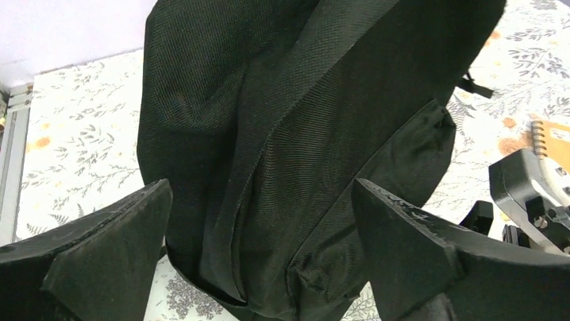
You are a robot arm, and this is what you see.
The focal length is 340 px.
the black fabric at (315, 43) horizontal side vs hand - Right
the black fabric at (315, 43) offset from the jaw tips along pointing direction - 2.7 cm
